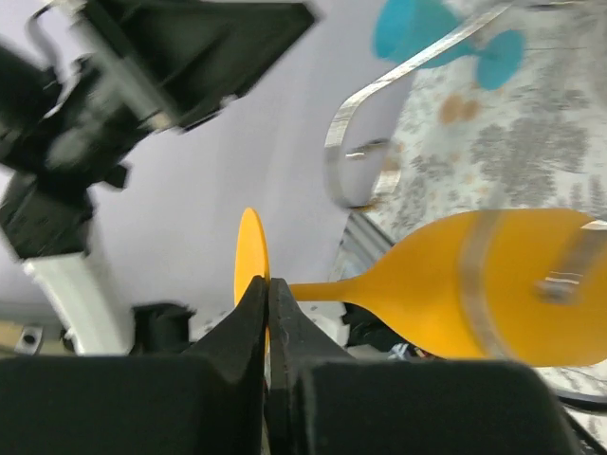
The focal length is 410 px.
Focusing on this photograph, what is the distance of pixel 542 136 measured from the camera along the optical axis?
1.581 ft

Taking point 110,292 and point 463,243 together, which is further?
point 110,292

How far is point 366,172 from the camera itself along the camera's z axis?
32.43 inches

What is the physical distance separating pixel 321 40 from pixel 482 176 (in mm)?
343

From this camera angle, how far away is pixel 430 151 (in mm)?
654

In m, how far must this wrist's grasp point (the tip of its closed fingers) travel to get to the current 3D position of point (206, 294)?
0.727

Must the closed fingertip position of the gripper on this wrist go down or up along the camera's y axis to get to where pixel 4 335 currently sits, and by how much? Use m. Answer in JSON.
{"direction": "down", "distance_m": 0.175}

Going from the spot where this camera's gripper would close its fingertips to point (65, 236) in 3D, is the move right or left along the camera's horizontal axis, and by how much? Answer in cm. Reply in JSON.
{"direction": "left", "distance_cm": 18.1}

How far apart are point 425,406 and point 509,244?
0.599ft

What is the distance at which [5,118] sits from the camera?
24.9cm

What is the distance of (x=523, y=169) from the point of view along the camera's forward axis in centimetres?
50.0

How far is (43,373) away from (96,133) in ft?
0.911

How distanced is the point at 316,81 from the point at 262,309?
66.5 cm

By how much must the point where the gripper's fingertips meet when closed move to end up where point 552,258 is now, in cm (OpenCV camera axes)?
(12.3, -0.6, 4.1)

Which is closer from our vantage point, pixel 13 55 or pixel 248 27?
pixel 248 27

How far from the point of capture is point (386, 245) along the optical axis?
0.729m

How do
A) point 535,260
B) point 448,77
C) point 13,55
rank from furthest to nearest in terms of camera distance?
point 448,77
point 13,55
point 535,260

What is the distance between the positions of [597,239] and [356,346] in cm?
37.0

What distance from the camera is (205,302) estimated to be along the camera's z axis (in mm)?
850

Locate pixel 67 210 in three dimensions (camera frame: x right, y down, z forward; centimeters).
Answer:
(-18.2, -1.3, 30.3)

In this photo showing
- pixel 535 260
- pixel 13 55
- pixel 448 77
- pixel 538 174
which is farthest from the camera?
pixel 448 77

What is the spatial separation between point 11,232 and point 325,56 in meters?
0.558

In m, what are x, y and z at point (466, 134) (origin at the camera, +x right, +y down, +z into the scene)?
(0.225, -0.130, 0.589)

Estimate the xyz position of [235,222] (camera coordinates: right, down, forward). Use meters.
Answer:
(-0.132, -0.010, 0.787)

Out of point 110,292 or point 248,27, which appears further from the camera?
point 110,292

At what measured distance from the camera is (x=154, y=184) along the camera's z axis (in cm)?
70.5

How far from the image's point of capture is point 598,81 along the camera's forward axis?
434 mm
